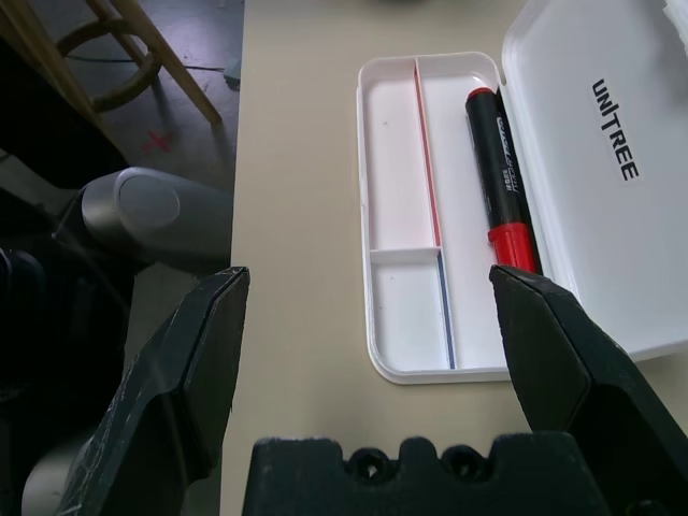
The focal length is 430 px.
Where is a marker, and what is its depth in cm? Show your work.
Position in the image: (492, 144)
Edges: (482, 184), (519, 178)
Span in the image = sqrt((519 - 482)**2 + (184 - 178)**2) = 37 px
Actual span ~ 1.9 cm
Depth = focal length * actual span / span in the image = 430 * 1.9 / 37 = 22.1 cm
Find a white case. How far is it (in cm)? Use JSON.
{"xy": [610, 233], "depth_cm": 17.7}
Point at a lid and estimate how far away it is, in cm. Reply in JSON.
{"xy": [596, 70], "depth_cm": 19.4}
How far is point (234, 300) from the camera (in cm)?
11.0
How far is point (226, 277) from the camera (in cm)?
10.9
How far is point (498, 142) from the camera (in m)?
0.231
